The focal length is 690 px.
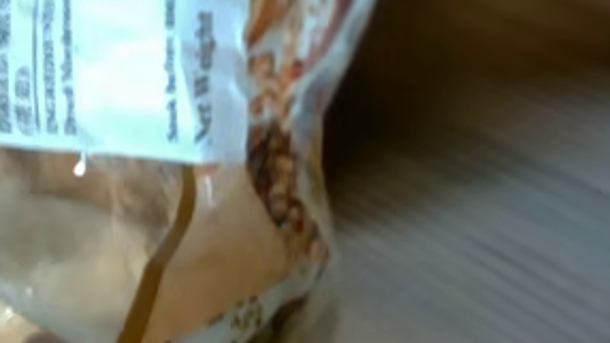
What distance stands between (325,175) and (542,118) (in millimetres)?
43

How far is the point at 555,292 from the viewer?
0.395 ft

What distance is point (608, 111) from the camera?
0.10 meters

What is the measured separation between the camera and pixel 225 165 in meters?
0.09

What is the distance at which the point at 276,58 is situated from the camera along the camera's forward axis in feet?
0.28

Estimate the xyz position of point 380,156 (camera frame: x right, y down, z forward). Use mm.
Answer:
(13, -3, 127)

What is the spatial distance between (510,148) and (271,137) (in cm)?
4.3

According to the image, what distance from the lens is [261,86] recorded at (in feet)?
0.28

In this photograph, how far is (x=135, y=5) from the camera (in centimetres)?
8.4

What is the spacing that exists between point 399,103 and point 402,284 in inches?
1.56

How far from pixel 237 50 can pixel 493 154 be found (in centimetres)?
4.9

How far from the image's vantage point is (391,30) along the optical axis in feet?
0.37

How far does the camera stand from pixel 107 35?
8.6 cm

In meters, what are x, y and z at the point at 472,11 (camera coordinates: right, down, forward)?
(0.023, -0.023, 0.104)

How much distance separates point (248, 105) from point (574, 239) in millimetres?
58

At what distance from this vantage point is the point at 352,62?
0.12 m

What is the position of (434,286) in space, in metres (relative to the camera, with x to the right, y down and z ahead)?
(0.023, 0.021, 0.135)
